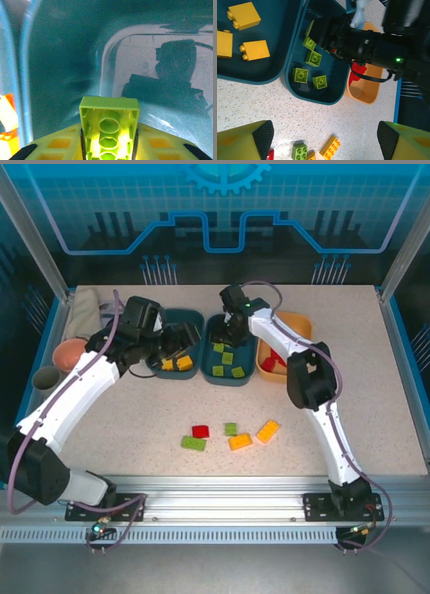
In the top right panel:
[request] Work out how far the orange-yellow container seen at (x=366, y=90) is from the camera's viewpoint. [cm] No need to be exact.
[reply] It's 47 centimetres away.
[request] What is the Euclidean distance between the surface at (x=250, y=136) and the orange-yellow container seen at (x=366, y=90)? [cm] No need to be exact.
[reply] Looks like 45 centimetres.
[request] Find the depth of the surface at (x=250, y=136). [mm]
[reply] The depth is 66 millimetres.
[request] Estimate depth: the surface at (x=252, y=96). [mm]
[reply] About 264 millimetres from the camera.
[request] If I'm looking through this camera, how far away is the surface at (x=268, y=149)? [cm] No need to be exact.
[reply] Somewhere near 9 centimetres.
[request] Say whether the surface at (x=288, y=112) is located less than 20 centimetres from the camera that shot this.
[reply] no
